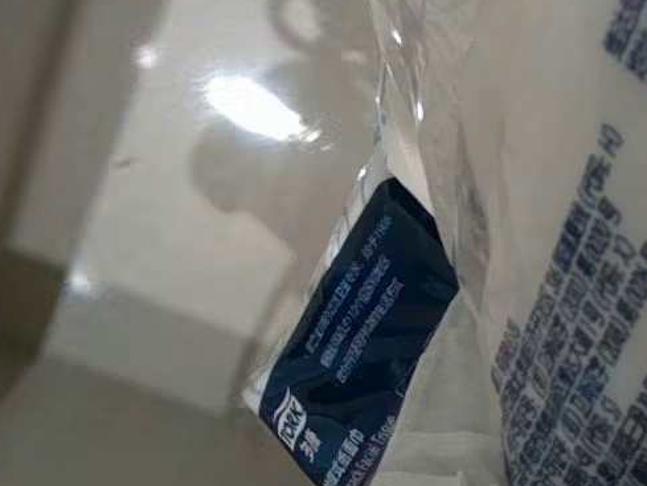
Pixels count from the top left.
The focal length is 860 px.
Prompt: What depth would a depth sensor at the camera report for the spot at (237, 376)? Roughly is fine.
Response: 52cm.

Prompt: How far back from the lens is the spot at (58, 70)? Roughly is fine.
Response: 44cm.

Prompt: Camera distance of the spot at (191, 269)? Roughly is fine.
Response: 49cm.

Prompt: distance camera the spot at (129, 405)
Roughly is fine.
Response: 53cm.

Prompt: How far is the spot at (253, 326) from where the picture was taken? Roughly is fine.
Response: 50cm.

